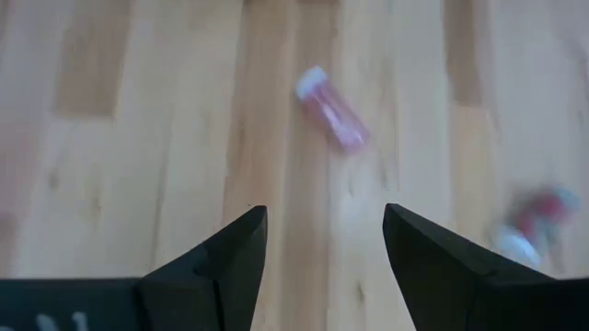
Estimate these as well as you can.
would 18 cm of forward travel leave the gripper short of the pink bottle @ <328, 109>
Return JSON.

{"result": false}

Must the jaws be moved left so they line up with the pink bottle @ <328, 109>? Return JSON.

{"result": false}

